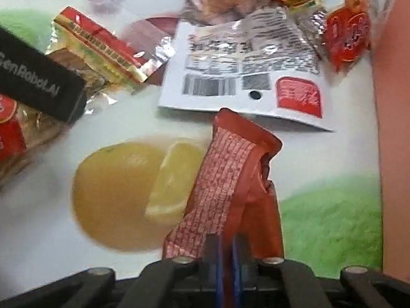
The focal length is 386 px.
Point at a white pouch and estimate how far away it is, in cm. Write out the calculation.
Position in the image: (247, 66)
Edge pixels: (175, 51), (324, 71)
Apparent size = sqrt((324 - 175)^2 + (71 - 51)^2) = 150 px
Physical size ≈ 10.5 cm
Distance from the camera = focal length * physical size / apparent size = 386 * 10.5 / 150 = 27.0 cm
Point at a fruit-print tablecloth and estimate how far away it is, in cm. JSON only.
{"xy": [117, 189], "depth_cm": 18.8}
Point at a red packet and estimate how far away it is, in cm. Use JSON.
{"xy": [235, 174], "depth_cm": 15.4}
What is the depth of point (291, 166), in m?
0.220
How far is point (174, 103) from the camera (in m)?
0.226
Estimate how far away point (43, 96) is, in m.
0.113
